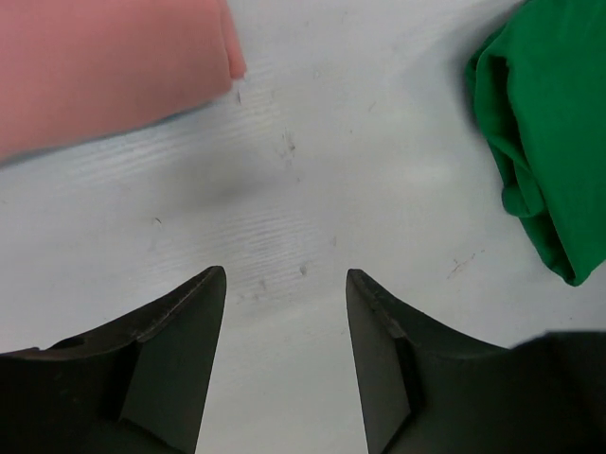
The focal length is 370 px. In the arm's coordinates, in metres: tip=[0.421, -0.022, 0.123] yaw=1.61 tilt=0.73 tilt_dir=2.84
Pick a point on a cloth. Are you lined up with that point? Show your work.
Cloth: at (93, 68)
Going straight down, the gripper lands at: (246, 228)
Gap right in the picture ≈ -0.069 m
Gap up in the picture ≈ 0.080 m
Picture right, in the arm's axes = (cos(yaw), sin(yaw)) = (cos(1.61), sin(1.61)) = (-0.039, 0.999)
Picture up, in the arm's axes = (-sin(yaw), cos(yaw)) = (-0.999, -0.039)
Move = gap right × picture right + gap up × picture up = -0.069 × (-0.039, 0.999) + 0.080 × (-0.999, -0.039) = (-0.077, -0.072) m
Target = tip + move = (0.421, -0.022) + (-0.077, -0.072) = (0.344, -0.094) m
Length of the move = √((-0.077)² + (-0.072)²) = 0.105 m
Lined up (within 0.02 m)? 0.105 ≥ 0.02, so no
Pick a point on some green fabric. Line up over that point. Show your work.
Green fabric: at (537, 75)
Going straight down, the gripper lands at: (246, 228)
Gap right in the picture ≈ 0.174 m
Gap up in the picture ≈ 0.098 m
Picture right, in the arm's axes = (cos(yaw), sin(yaw)) = (cos(1.61), sin(1.61)) = (-0.039, 0.999)
Picture up, in the arm's axes = (-sin(yaw), cos(yaw)) = (-0.999, -0.039)
Move = gap right × picture right + gap up × picture up = 0.174 × (-0.039, 0.999) + 0.098 × (-0.999, -0.039) = (-0.105, 0.170) m
Target = tip + move = (0.421, -0.022) + (-0.105, 0.170) = (0.316, 0.148) m
Length of the move = √((-0.105)² + 0.170²) = 0.200 m
Lined up before moving (within 0.02 m)? 0.200 ≥ 0.02, so no
